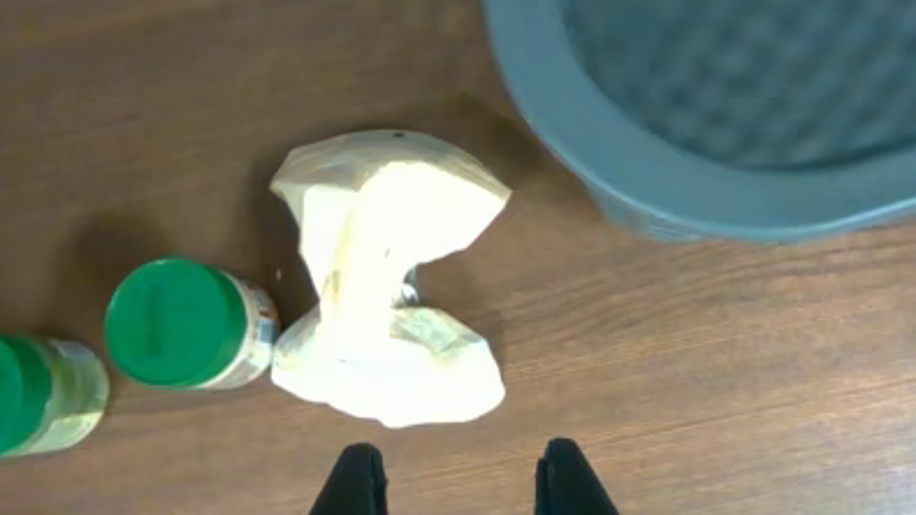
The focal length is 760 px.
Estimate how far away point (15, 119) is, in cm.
50.8
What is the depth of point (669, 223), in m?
0.187
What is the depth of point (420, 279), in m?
0.465
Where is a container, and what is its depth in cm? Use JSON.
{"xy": [3, 395], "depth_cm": 37.9}
